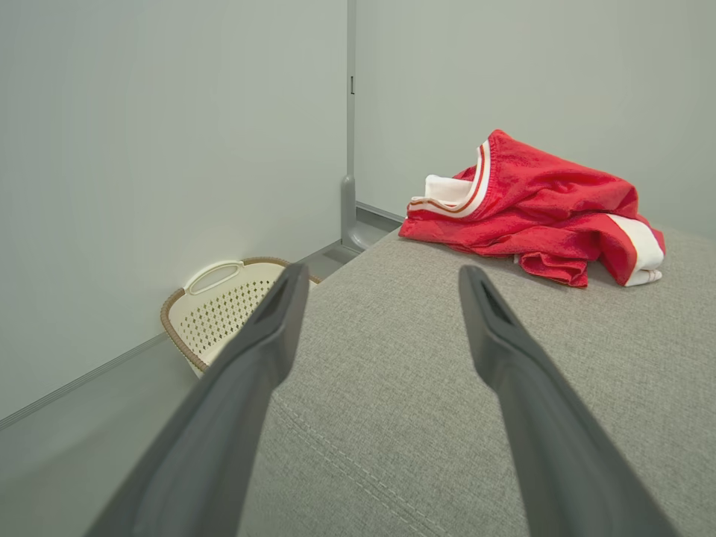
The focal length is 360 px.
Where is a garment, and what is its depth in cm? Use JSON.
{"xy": [533, 207], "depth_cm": 34.2}
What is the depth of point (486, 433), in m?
0.227
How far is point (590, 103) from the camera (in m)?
0.710
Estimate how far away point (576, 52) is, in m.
0.689
